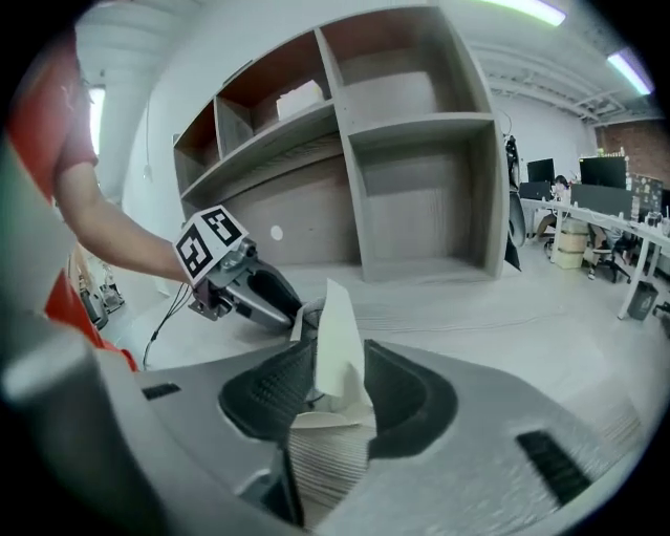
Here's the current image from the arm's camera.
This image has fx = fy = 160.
Query: Can you tell how far the point at column 402, row 190 is from the camera (inches)? Round it. Just the number.
Result: 13
Query: Compute the depth of the point at column 311, row 247 in camera coordinates. I need it in inches. Round it. Just the number.
Result: 19
Query: Not the pixel distance, the real one: how far is the point at column 232, row 258 from the point at column 402, row 190 (inches)? Round it. Just the number.
Result: 15
